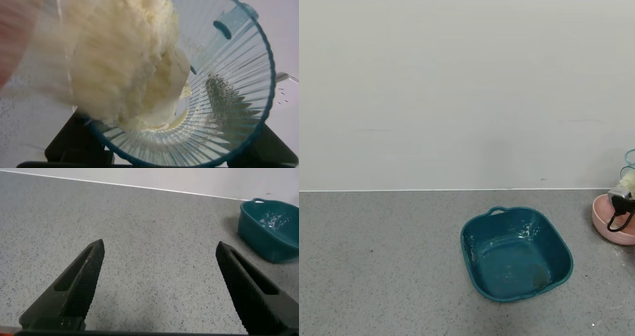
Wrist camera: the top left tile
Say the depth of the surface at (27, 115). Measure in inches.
11.9 inches, roughly.

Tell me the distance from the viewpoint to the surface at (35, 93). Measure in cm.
About 29.3 centimetres from the camera.

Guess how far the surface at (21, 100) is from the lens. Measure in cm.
It's roughly 25.4 centimetres from the lens.

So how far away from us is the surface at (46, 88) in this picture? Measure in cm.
The depth is 33.5 centimetres.

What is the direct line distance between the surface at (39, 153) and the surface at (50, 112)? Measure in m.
Close to 0.176 metres.

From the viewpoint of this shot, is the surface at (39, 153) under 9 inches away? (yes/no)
No

